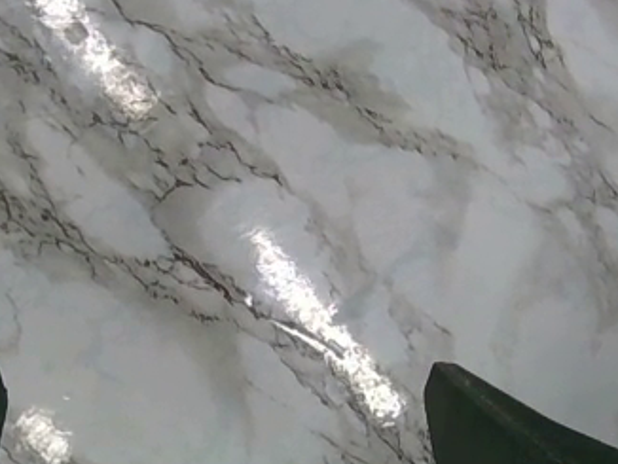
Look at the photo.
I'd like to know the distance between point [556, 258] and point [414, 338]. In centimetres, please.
Around 7.1 cm, point to point.
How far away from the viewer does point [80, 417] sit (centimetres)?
Close to 29.5 cm.
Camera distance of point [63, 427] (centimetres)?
Depth: 29.4 cm.
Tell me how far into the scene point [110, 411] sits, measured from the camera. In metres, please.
Maybe 0.297 m.
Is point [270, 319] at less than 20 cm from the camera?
no
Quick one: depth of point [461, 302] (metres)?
Roughly 0.324 m from the viewpoint.
